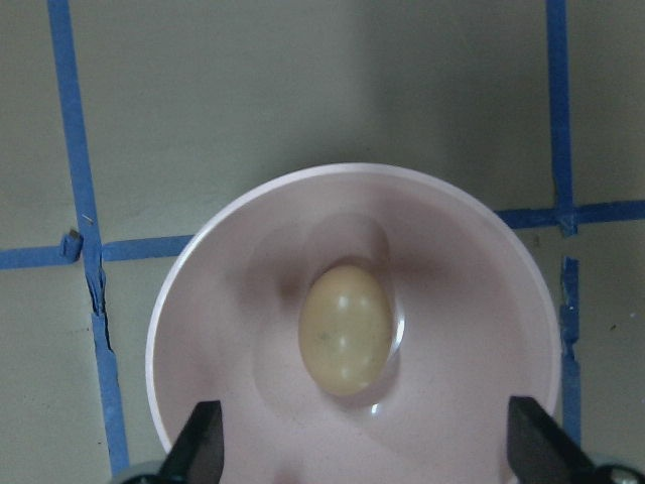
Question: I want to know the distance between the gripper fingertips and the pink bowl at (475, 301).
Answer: 0.078 metres.

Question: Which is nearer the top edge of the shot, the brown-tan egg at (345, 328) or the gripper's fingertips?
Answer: The brown-tan egg at (345, 328).

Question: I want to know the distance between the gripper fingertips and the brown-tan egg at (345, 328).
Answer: 0.044 metres.

